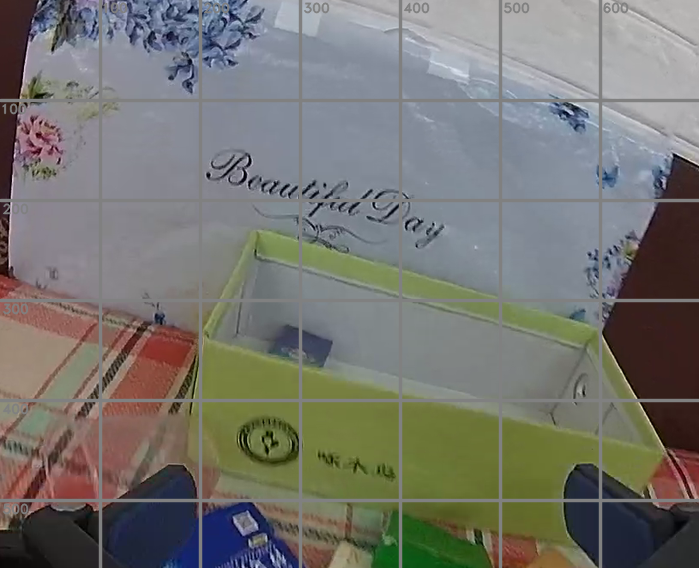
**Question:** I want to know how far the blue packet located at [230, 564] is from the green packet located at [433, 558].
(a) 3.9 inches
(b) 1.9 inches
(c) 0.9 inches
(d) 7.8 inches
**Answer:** (a)

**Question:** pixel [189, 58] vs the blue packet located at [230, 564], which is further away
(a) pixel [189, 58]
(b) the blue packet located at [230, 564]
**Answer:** (a)

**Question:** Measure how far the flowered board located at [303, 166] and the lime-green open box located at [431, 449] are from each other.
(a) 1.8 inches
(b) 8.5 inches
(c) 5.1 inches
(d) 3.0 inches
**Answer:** (b)

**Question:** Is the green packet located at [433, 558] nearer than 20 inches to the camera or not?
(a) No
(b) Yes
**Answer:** (b)

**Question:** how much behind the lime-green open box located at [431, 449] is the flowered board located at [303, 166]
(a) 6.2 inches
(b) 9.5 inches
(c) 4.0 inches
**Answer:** (c)

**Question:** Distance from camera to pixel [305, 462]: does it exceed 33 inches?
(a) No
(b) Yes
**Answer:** (a)

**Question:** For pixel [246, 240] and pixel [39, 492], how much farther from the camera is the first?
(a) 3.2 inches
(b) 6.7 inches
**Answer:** (b)

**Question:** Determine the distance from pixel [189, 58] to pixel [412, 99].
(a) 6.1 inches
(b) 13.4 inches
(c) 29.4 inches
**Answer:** (a)

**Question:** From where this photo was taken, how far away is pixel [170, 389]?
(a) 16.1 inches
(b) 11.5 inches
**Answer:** (a)

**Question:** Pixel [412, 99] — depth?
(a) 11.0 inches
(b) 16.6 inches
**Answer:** (b)

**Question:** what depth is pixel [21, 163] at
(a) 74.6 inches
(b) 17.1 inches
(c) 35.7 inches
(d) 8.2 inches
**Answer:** (b)

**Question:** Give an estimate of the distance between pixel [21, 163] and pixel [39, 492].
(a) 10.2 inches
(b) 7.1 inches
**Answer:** (a)

